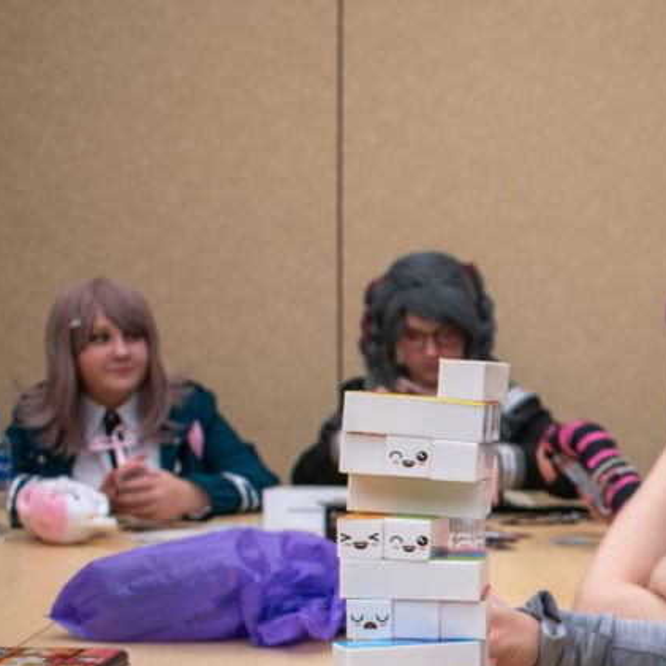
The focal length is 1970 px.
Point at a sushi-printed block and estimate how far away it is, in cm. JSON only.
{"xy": [421, 416], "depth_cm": 104.6}
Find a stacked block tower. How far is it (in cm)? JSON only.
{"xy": [416, 587], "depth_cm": 105.1}
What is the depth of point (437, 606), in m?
1.056
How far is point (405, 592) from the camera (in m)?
1.051
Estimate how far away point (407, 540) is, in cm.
104.3
